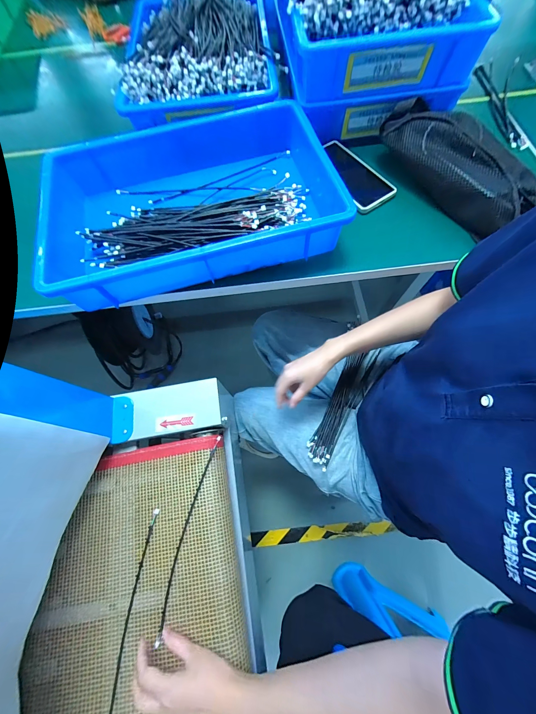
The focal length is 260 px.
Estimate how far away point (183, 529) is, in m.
0.40
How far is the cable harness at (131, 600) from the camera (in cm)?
36.4
